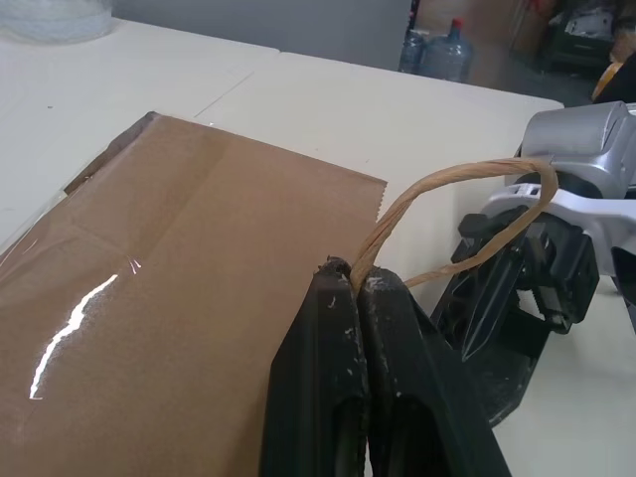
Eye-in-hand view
Is the point at <122, 414> in excess of 0.34 m from the lens?
Options: No | Yes
No

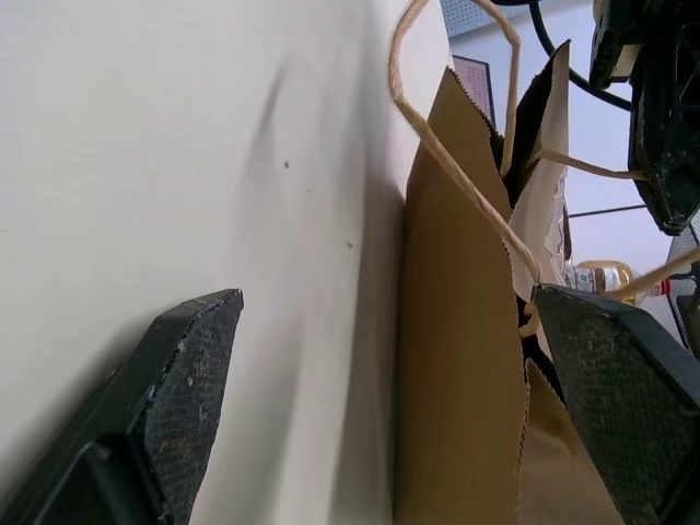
Is the point at <319, 383> in excess of 0.07 m from the lens?
Options: Yes | No
Yes

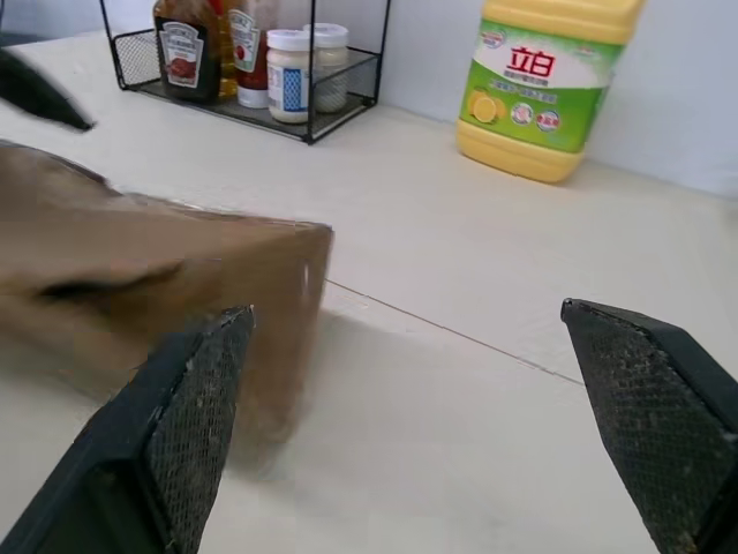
Is the point at <240, 67> in excess of 0.3 m from the lens?
Options: No | Yes
Yes

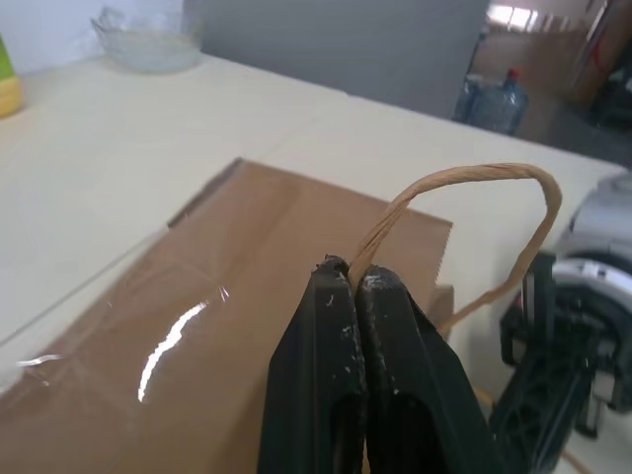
Is the point at <504, 327> in excess of 0.1 m from the lens?
Options: No | Yes
Yes

